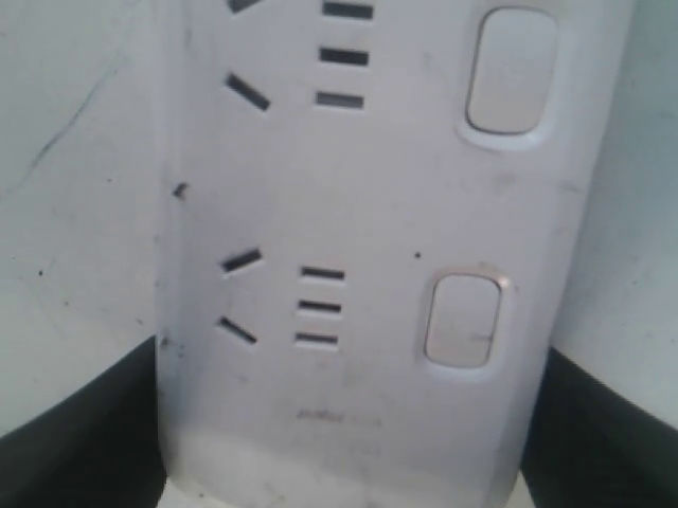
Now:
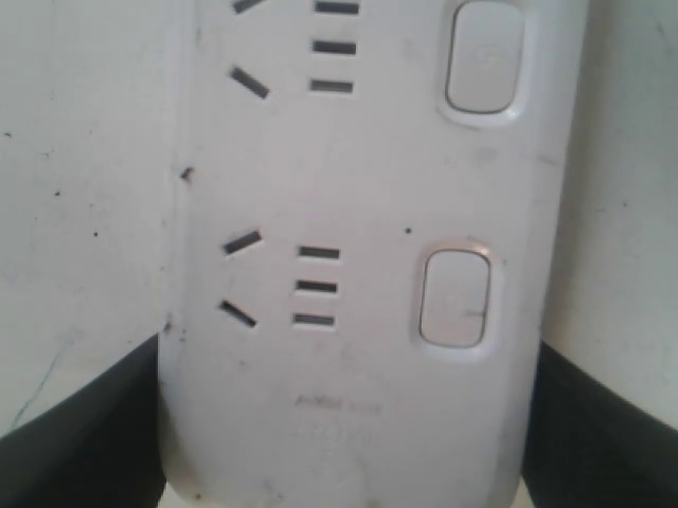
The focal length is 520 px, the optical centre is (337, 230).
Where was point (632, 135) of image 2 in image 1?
out of view
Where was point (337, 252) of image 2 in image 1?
moved
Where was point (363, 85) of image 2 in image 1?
moved
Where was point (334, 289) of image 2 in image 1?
moved
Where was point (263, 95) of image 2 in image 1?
moved
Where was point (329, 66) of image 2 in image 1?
moved
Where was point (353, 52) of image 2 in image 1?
moved
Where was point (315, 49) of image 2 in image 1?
moved
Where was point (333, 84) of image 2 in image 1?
moved
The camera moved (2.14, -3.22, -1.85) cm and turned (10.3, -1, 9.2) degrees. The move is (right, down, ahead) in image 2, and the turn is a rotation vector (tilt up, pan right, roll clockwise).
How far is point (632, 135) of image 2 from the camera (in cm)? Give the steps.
In image 1: out of view, so can't triangulate
Depth ≈ 11.7 cm
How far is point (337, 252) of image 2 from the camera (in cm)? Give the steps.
In image 1: it moved, so can't triangulate
Depth ≈ 8.0 cm
